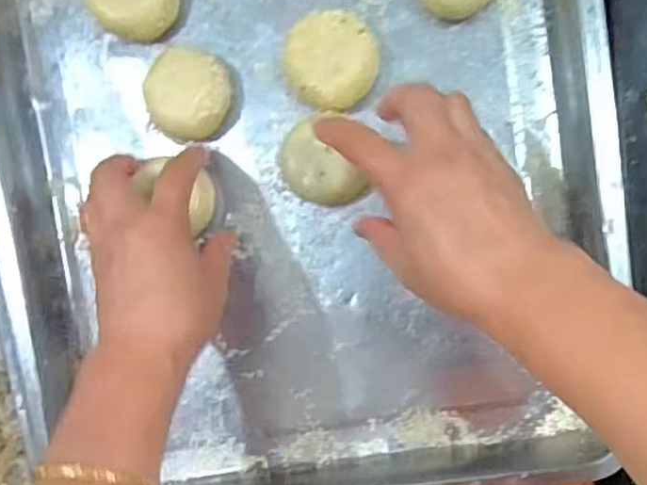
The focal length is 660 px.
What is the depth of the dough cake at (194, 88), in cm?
44.2
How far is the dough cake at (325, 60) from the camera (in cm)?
43.3
